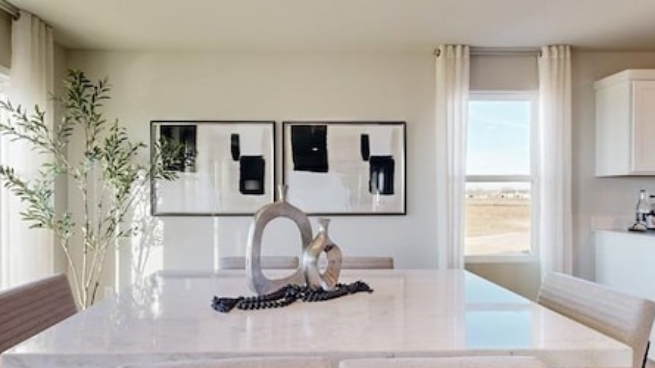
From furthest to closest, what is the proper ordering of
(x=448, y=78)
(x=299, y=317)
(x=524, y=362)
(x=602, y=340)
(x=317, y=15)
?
(x=448, y=78)
(x=317, y=15)
(x=299, y=317)
(x=602, y=340)
(x=524, y=362)

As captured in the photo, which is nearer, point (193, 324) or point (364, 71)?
point (193, 324)

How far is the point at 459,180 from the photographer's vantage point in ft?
13.0

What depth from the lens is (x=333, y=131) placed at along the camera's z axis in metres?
4.07

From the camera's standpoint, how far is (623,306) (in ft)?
5.73

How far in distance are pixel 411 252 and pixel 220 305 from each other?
8.68 feet

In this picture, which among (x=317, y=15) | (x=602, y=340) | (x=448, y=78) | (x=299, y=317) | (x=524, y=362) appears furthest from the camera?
(x=448, y=78)

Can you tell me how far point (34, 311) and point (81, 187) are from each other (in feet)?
6.47

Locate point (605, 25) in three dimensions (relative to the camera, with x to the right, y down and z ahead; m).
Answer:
(1.92, -1.09, 3.55)

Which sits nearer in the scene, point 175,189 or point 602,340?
point 602,340

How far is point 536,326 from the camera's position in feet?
4.87

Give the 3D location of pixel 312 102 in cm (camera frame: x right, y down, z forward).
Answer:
(-12, -66, 408)

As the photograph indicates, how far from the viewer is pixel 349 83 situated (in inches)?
162

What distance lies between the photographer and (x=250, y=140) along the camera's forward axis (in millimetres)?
4033

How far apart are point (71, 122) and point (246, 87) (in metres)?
1.38

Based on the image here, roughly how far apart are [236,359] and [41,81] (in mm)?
3081

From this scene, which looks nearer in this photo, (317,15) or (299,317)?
(299,317)

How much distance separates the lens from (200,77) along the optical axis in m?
4.04

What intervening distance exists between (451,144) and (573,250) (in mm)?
1348

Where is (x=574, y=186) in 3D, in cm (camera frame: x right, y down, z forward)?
(202, 2, 416)

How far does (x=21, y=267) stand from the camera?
3224 mm

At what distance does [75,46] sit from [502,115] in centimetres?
346

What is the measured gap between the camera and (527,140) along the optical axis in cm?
423
